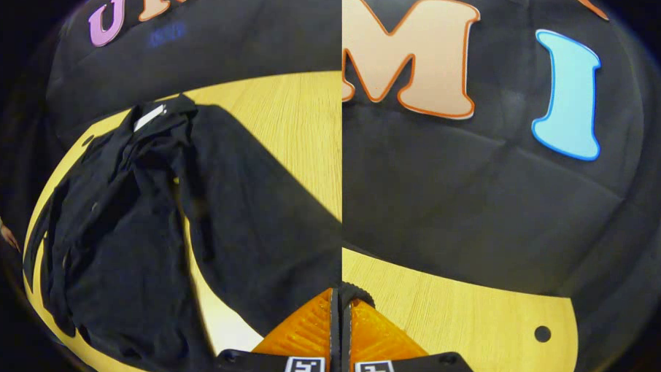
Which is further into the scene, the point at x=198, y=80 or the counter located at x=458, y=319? the point at x=198, y=80
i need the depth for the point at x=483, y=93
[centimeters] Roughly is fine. The camera is 35 centimeters from the point at x=483, y=93.
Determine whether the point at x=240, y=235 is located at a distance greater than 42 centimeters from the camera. No
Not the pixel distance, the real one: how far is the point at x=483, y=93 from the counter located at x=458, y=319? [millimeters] 461 millimeters or so.
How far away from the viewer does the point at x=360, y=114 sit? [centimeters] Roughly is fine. 49 centimeters or so.
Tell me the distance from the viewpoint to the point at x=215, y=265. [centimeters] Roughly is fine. Somewhere near 16 centimeters.
